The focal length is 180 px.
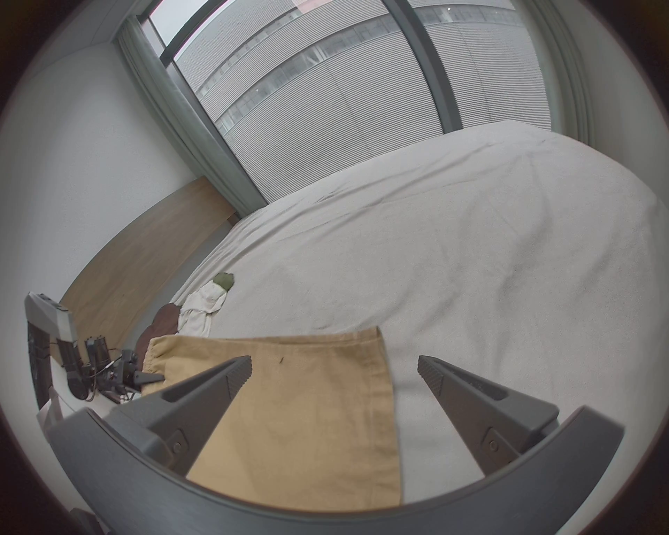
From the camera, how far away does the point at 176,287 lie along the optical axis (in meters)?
0.853

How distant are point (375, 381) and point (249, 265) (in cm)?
49.4

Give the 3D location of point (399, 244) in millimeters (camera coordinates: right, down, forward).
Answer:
(106, -39, 281)

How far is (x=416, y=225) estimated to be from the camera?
29.4 cm

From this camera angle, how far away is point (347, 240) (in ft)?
1.187

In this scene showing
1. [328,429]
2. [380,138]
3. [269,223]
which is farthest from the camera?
[380,138]

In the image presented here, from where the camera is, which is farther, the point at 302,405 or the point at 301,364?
the point at 301,364

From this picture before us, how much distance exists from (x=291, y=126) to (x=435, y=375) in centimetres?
133.4

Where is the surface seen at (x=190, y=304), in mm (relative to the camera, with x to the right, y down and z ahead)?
(-406, 102, 426)

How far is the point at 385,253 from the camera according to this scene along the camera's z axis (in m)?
0.283

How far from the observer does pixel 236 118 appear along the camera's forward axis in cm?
93.1

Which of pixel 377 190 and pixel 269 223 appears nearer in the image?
pixel 377 190

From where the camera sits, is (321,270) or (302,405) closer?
(302,405)

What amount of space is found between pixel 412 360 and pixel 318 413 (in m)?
0.110

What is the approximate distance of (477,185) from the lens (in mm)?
287

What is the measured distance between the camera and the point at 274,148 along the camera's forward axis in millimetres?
1058

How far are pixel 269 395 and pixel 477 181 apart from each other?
0.530 metres

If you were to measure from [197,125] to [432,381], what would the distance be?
5.162 ft

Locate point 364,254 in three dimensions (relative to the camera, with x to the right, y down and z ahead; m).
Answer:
(0.053, -0.024, 0.305)

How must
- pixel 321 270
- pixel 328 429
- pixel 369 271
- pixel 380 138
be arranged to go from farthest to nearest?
1. pixel 380 138
2. pixel 321 270
3. pixel 369 271
4. pixel 328 429

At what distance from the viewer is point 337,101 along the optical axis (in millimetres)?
819

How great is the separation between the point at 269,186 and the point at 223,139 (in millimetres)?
521

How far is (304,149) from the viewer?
41.05 inches
